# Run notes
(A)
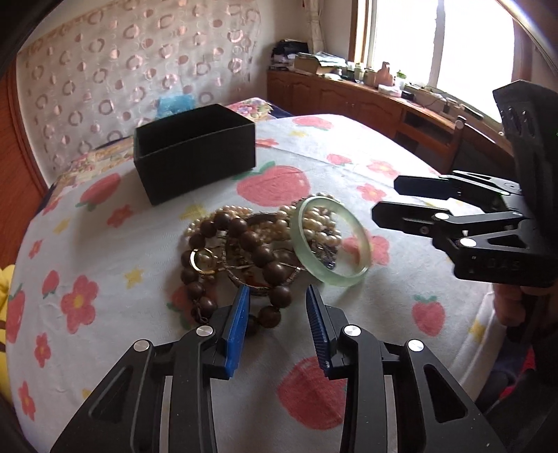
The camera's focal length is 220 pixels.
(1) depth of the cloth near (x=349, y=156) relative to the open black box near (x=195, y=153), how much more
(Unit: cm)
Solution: 8.9cm.
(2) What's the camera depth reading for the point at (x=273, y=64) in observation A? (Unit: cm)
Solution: 167.4cm.
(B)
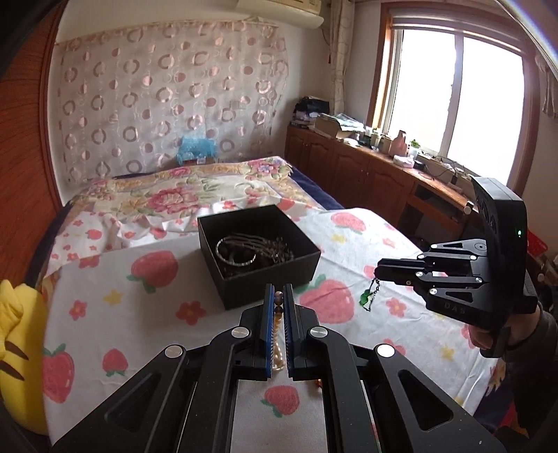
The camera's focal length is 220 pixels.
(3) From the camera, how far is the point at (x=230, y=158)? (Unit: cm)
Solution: 200.1cm.
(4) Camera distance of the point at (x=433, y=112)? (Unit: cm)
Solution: 122.2cm.
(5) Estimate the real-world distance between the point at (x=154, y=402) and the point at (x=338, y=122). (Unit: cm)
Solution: 186.0cm.
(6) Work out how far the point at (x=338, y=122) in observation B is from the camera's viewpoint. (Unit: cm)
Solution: 152.8cm.
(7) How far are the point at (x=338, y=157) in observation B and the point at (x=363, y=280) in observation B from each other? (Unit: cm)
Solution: 157.0cm.
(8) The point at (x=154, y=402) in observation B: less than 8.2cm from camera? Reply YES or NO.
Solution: YES.
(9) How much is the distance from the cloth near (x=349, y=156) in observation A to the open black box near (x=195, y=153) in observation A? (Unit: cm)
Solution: 20.1cm.
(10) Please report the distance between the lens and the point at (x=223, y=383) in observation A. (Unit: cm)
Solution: 10.0cm.
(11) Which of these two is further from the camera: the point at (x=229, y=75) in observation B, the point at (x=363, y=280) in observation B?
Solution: The point at (x=229, y=75) in observation B.
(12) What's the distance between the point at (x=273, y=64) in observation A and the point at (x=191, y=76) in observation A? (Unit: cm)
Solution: 83.4cm.
